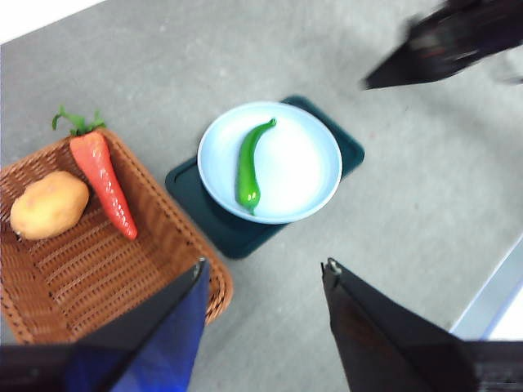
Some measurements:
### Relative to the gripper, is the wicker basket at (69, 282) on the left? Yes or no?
Yes

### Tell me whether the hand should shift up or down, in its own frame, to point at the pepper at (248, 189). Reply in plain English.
For pointing at the pepper at (248, 189), the required vertical shift in the gripper's frame is down.

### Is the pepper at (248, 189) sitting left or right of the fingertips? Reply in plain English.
To reach the pepper at (248, 189), the hand has to go left.

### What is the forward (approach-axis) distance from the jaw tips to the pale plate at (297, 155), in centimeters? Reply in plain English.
Projected onto the approach axis, the distance from the fingertips to the pale plate at (297, 155) comes to 42.7 centimeters.

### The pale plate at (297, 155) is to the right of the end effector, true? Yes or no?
Yes

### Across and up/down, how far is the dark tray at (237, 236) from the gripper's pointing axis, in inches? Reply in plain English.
The alignment correction needed for the dark tray at (237, 236) in gripper coordinates is 1.6 inches to the left and 5.8 inches down.

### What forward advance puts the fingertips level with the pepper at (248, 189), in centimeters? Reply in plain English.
The forward offset of the pepper at (248, 189) from the gripper's fingertips along the gripper's pointing direction is 35.1 centimeters.

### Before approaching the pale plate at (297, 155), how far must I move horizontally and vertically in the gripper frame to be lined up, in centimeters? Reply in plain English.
In the end effector's frame, pointing the fingers straight at the pale plate at (297, 155) calls for a shift of 4.4 centimeters to the right and 6.5 centimeters down.

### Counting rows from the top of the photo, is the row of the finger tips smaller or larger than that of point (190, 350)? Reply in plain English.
The row number is smaller for the finger tips.

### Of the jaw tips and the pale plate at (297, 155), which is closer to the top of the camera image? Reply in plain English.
The pale plate at (297, 155) is closer to the top edge than the jaw tips.

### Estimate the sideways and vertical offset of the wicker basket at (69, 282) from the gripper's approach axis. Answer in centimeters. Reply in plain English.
The in-plane displacement from the gripper axis to the wicker basket at (69, 282) amounts to 22.8 centimeters to the left and 17.2 centimeters down.

